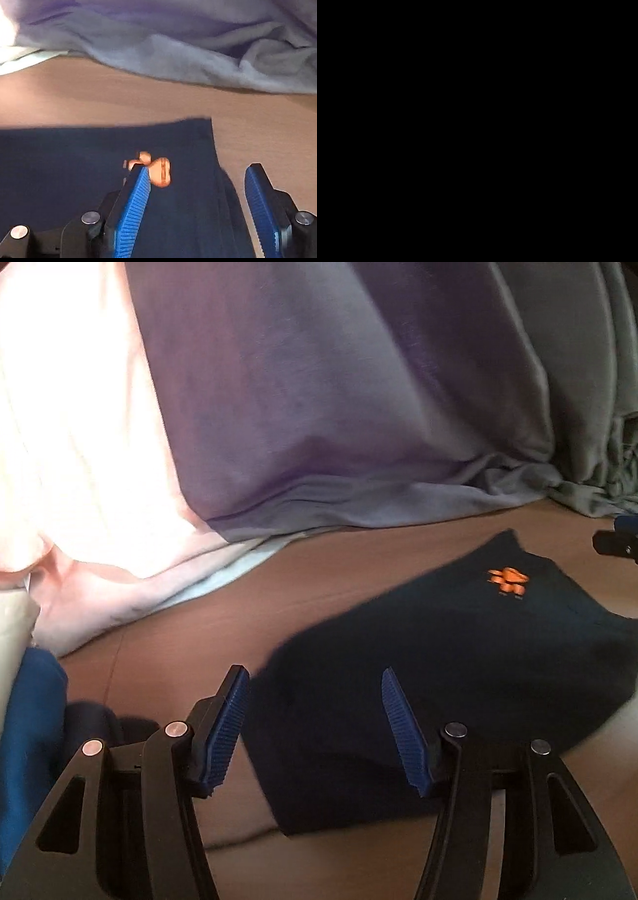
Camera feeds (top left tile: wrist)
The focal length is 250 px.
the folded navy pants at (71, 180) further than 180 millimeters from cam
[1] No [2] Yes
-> [2]
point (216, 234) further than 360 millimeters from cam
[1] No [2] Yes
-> [1]
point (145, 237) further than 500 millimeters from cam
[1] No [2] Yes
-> [1]
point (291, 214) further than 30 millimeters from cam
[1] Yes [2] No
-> [1]
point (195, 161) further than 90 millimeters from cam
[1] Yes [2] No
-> [1]
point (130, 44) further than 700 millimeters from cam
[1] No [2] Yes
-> [1]
